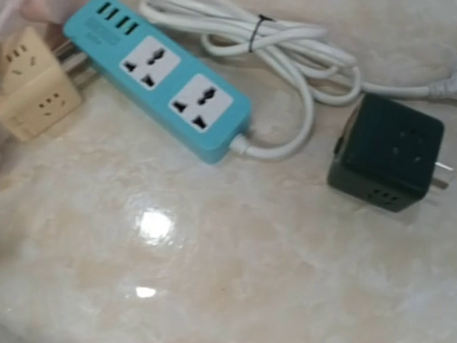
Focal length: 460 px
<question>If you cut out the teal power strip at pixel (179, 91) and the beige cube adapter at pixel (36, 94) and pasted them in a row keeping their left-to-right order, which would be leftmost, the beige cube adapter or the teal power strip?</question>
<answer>the beige cube adapter</answer>
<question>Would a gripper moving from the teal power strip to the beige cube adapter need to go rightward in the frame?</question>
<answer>no</answer>
